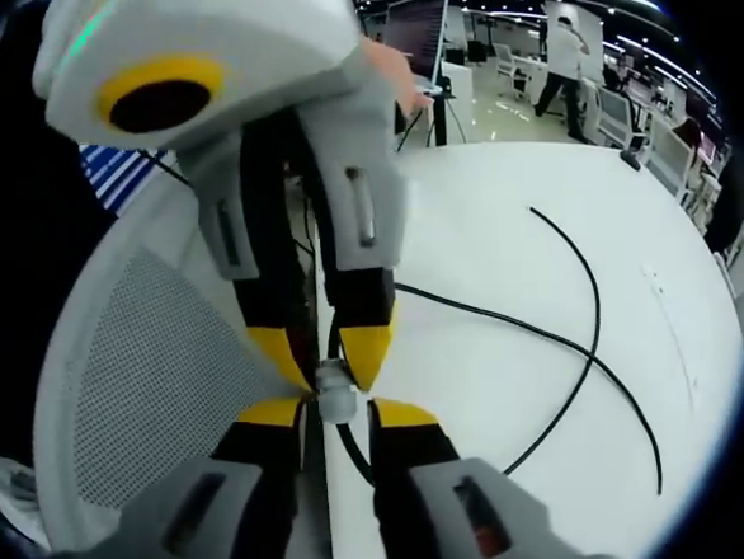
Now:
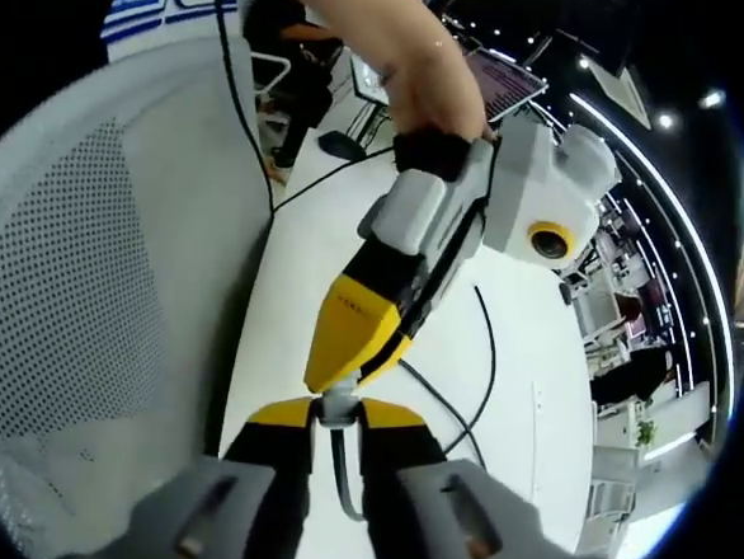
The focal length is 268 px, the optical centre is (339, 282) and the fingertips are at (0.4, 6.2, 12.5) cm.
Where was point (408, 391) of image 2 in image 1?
[510, 343]
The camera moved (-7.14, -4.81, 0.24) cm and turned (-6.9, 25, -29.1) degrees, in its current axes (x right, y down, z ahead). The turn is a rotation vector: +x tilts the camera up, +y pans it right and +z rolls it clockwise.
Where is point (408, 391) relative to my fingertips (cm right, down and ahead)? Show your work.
In image 1: (510, 343)
Lens distortion: too large to triangulate
Depth by eye ≈ 30.5 cm
Right of the camera ≈ 8.5 cm
Down from the camera ≈ 13.6 cm
Offset = (right, down, depth) − fingertips = (8.5, 13.6, 30.5) − (0.4, 6.2, 12.5) = (8.1, 7.4, 18.0) cm
Is that point where the fingertips would close? no
